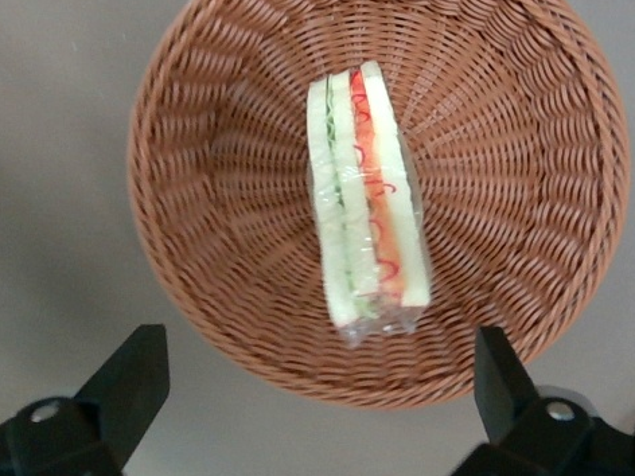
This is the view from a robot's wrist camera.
Measured sideways from the fingers, the position of the round reddish-brown basket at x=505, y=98 is 10.2 cm to the right.
Looking down the gripper's axis, the fingertips are behind the round reddish-brown basket by 17.9 cm.
